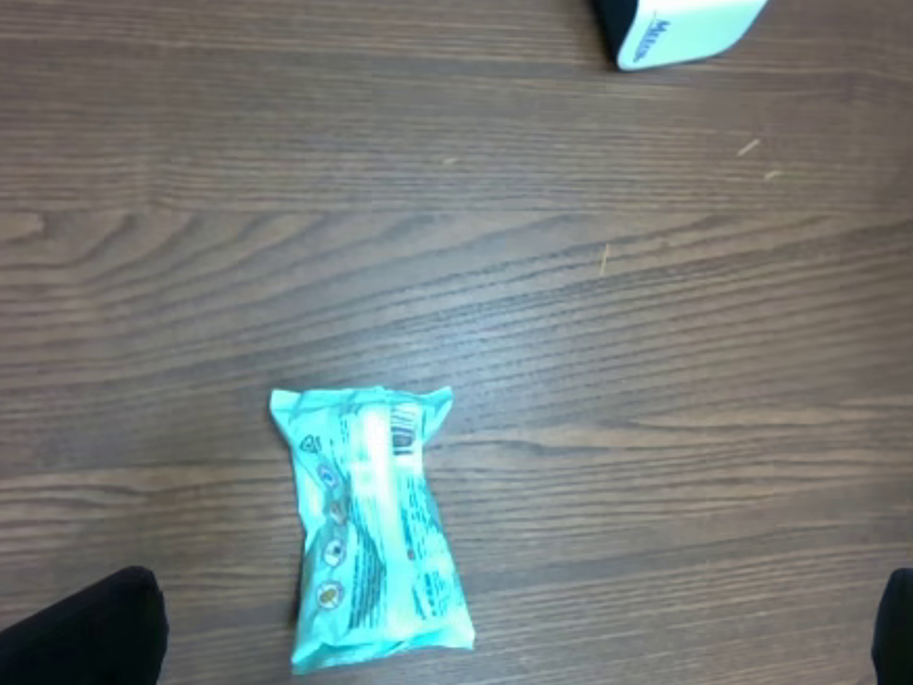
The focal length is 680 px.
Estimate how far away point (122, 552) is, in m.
0.309
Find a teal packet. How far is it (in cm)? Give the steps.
Pixel: (383, 608)
Edges: (360, 390), (384, 656)
Size in pixels = sqrt((384 - 360)^2 + (656 - 390)^2) = 267 px
Real size ≈ 12.3 cm
Depth = focal length * real size / size in pixels = 680 * 12.3 / 267 = 31.3 cm
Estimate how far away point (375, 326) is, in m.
0.352
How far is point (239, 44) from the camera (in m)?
0.353
